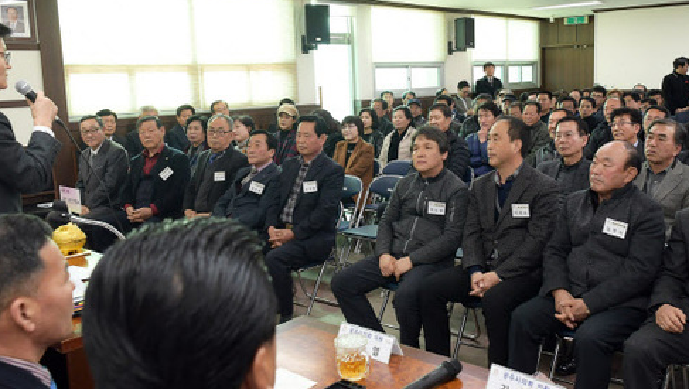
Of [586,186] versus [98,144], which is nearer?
[586,186]

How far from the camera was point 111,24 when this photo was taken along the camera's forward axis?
7.96 meters

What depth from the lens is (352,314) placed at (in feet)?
11.9

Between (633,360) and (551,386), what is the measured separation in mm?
1039

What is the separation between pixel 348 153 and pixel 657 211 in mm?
4126

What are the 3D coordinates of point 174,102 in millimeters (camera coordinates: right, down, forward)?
(-2266, -1230, 8688)

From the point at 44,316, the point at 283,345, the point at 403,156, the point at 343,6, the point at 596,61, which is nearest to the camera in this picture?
the point at 44,316

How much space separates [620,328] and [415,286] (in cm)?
106

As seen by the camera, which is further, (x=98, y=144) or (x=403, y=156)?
(x=403, y=156)

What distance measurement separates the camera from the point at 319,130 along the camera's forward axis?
14.8 ft

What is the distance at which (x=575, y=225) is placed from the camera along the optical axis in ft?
9.87

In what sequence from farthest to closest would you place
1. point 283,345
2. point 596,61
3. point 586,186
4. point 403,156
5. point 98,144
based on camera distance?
point 596,61, point 403,156, point 98,144, point 586,186, point 283,345

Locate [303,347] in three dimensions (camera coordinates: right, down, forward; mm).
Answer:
(-139, 523, 2172)

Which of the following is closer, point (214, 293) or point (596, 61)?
point (214, 293)

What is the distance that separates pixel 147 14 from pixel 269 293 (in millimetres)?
8359

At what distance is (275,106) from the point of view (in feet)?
32.0

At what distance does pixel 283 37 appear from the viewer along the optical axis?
9.88 m

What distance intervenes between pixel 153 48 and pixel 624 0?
30.5 ft

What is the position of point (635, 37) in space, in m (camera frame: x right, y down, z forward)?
(6.57, -3.54, 14.00)

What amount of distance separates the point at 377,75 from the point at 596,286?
922 cm

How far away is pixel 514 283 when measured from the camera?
3129 mm

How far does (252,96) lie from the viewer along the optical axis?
955cm

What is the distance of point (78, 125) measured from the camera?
25.1 ft
